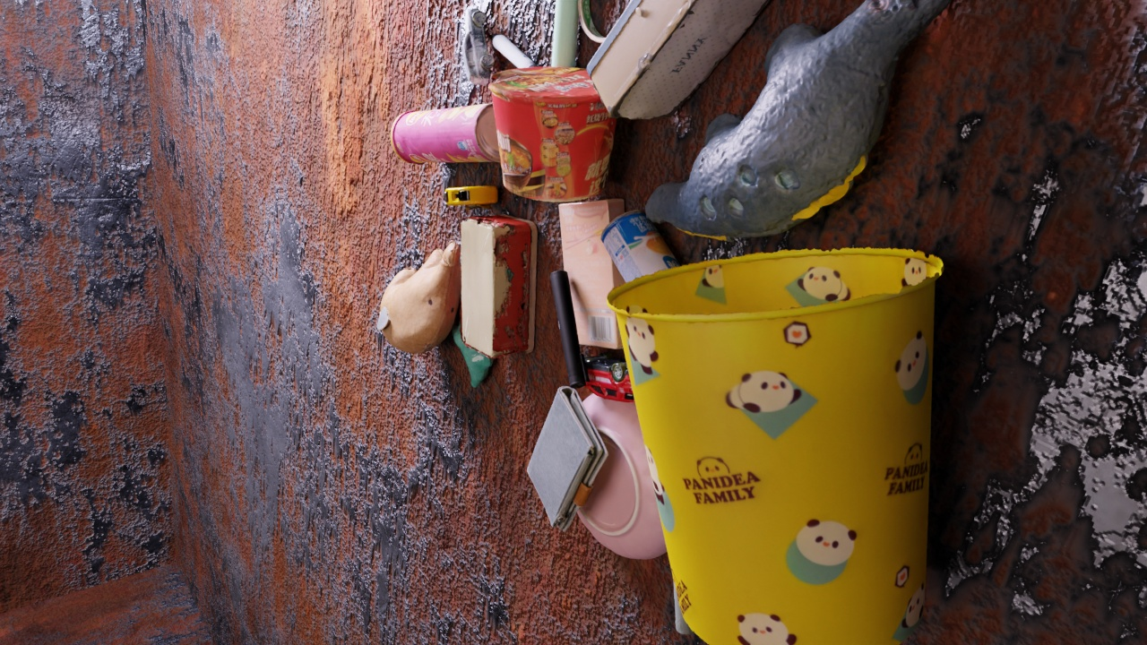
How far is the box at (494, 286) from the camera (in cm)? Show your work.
Opposite edges: (496, 215), (496, 357)
Actual size across the line of sight ≈ 17.4 cm
Size in the image = 357 - 215 = 142 px
Focal length ≈ 820 px
Distance from the camera = focal length · actual size / size in the image = 820 · 17.4 / 142 = 100.5 cm
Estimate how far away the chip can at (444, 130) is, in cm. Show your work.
Opposite edges: (391, 143), (496, 132)
Actual size across the line of sight ≈ 13.2 cm
Size in the image = √((496 - 391)² + (143 - 132)²) = 106 px
Distance from the camera = focal length · actual size / size in the image = 820 · 13.2 / 106 = 102.1 cm
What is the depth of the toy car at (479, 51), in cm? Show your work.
Opposite edges: (470, 8), (485, 85)
Actual size across the line of sight ≈ 9.4 cm
Size in the image = √((485 - 470)² + (85 - 8)²) = 78 px
Distance from the camera = focal length · actual size / size in the image = 820 · 9.4 / 78 = 98.8 cm
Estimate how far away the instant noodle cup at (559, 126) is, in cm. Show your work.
Opposite edges: (552, 67), (552, 202)
Actual size across the line of sight ≈ 13.7 cm
Size in the image = 202 - 67 = 135 px
Distance from the camera = focal length · actual size / size in the image = 820 · 13.7 / 135 = 83.2 cm
